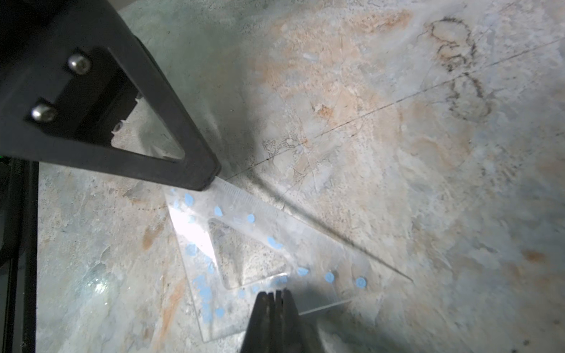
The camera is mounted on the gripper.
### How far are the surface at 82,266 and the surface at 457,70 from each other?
around 236mm

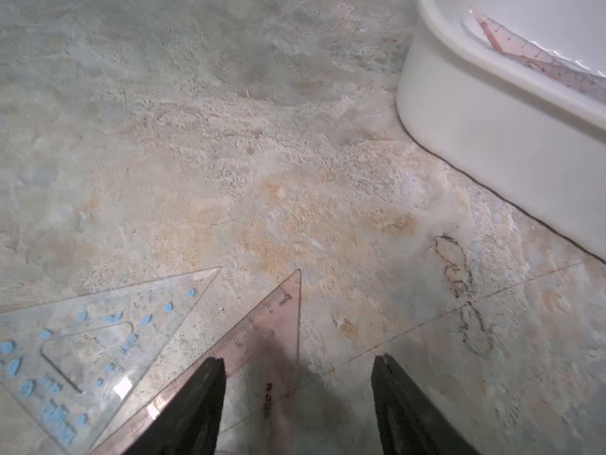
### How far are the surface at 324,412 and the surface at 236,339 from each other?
around 47mm

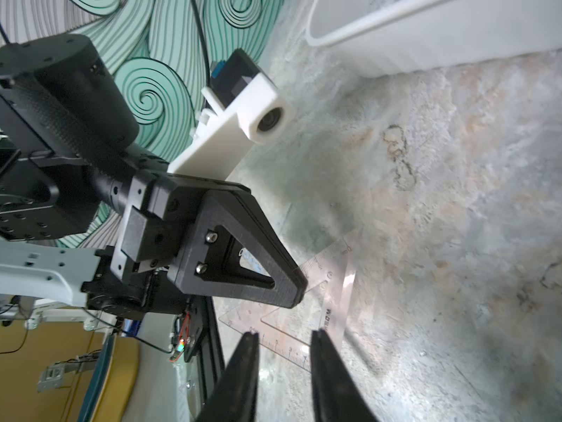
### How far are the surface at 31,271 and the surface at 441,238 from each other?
around 432mm

